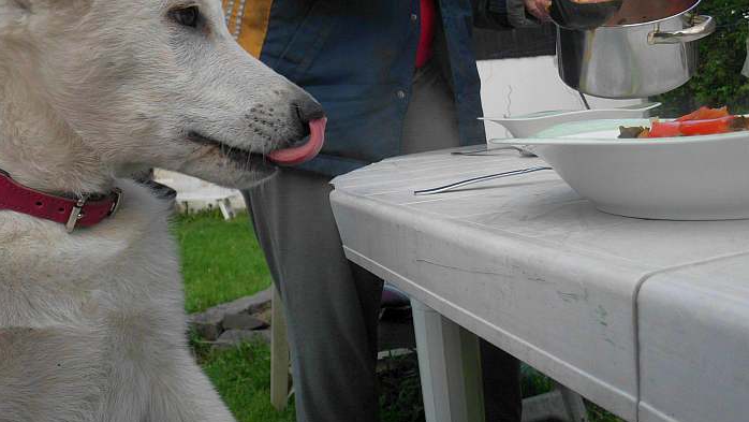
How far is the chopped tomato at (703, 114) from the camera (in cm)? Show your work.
Endpoints: (677, 118), (729, 115)
True size ≈ 5.8 cm
Size in the image = √((729 - 677)² + (118 - 115)²) = 52 px
Focal length ≈ 670 px
Distance from the camera = focal length × true size / size in the image = 670 × 5.8 / 52 = 74.7 cm
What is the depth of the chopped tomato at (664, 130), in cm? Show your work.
Endpoints: (648, 129), (680, 128)
True size ≈ 3.1 cm
Size in the image = √((680 - 648)² + (129 - 128)²) = 32 px
Distance from the camera = focal length × true size / size in the image = 670 × 3.1 / 32 = 64.9 cm
